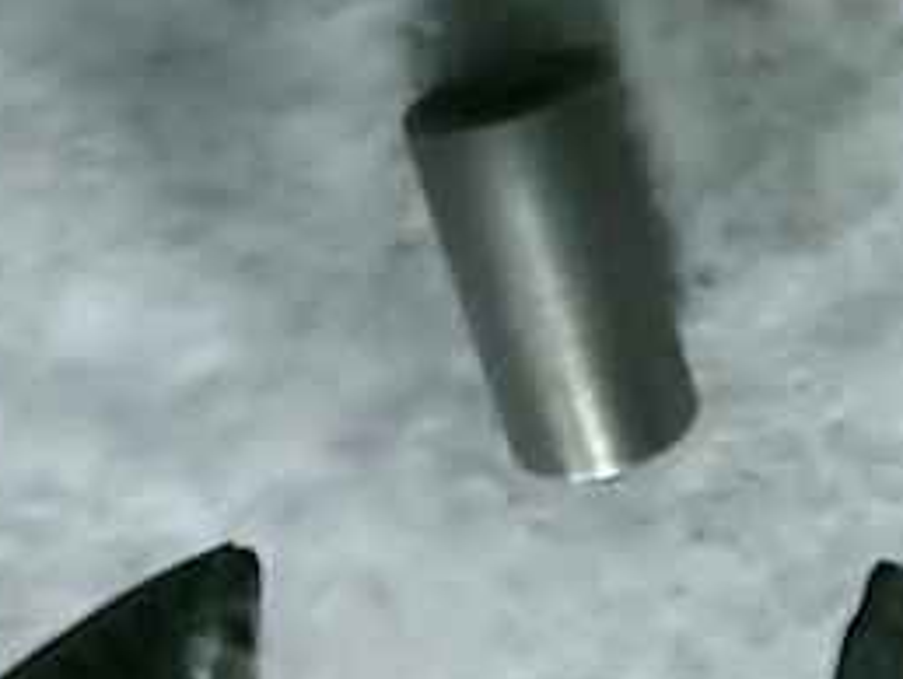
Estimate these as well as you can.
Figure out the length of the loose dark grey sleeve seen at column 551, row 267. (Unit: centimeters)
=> Somewhere around 3.8 cm.
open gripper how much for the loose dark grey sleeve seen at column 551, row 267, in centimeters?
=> Probably around 1.9 cm.
